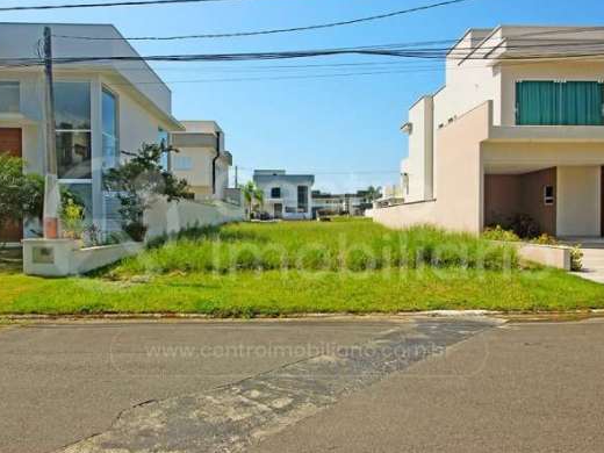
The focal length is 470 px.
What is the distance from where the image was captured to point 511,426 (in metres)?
3.70

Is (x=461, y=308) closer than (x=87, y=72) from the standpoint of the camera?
Yes

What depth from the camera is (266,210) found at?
247 ft

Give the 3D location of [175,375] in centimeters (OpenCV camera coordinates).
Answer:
(-135, 160, 496)

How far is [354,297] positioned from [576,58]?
45.8ft

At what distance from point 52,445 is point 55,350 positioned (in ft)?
9.51

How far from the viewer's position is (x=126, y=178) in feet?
48.3

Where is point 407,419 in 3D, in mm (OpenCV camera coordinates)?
(866, 1596, 3836)

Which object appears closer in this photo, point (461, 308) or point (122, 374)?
point (122, 374)

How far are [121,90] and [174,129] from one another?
897 cm

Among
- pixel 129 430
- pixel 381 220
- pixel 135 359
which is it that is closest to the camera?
pixel 129 430

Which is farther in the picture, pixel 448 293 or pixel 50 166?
pixel 50 166

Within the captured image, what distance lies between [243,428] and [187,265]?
8.22m

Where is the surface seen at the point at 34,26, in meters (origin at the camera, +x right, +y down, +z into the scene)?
(-9.28, -6.94, 16.14)

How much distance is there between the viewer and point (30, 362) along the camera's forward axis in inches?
213

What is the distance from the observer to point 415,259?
12.1 meters

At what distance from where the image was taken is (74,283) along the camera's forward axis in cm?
1007

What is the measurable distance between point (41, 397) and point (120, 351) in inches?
63.4

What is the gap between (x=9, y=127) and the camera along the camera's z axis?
1741cm

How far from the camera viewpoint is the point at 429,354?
576 cm

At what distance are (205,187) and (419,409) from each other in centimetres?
3740

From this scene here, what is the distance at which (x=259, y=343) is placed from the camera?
20.8ft

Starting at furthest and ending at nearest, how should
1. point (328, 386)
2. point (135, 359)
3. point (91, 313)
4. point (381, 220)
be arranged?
point (381, 220) → point (91, 313) → point (135, 359) → point (328, 386)
